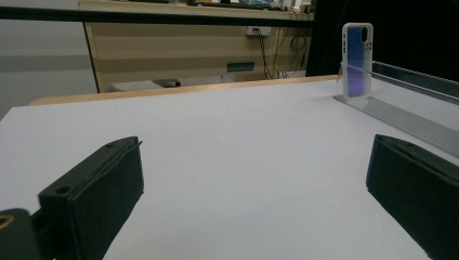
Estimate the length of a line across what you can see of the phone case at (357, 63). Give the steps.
Physical span ~ 14.4 cm
Endpoints: (357, 23), (357, 96)
Span in the image = 96 - 23 = 73 px
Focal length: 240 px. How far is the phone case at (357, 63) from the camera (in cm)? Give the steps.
Depth = focal length * physical span / span in the image = 240 * 14.4 / 73 = 47.3 cm
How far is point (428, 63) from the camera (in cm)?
100.3
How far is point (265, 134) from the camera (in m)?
0.336
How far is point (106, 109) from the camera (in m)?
0.373
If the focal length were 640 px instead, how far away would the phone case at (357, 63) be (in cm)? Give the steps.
Depth = focal length * physical span / span in the image = 640 * 14.4 / 73 = 126.2 cm
